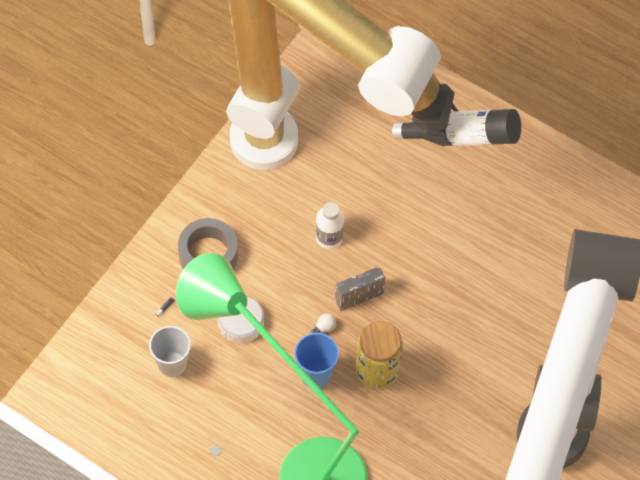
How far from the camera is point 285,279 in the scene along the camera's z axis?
341.4 centimetres

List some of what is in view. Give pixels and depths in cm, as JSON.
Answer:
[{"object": "box", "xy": [359, 288], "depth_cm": 333.2}]

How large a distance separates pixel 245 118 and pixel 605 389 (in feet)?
2.71

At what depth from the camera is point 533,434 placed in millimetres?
2752

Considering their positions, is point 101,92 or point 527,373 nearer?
point 527,373

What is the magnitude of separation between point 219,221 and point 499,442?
66.0cm

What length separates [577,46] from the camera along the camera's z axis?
14.714 feet

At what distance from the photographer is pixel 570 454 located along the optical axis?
323.0 centimetres

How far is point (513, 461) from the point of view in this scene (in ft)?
9.07

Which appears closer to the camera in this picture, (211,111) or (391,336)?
(391,336)

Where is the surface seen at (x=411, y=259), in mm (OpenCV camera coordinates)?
(172, 37, 3438)

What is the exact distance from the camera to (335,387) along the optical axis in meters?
3.32

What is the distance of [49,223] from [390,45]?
147.1cm

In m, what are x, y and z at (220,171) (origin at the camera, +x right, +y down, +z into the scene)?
(-0.191, -0.132, 3.517)

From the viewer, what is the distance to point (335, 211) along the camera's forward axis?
11.010 feet

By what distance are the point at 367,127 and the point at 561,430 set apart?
1.00 metres

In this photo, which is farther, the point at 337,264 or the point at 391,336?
the point at 337,264

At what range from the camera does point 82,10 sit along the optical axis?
450.5 cm
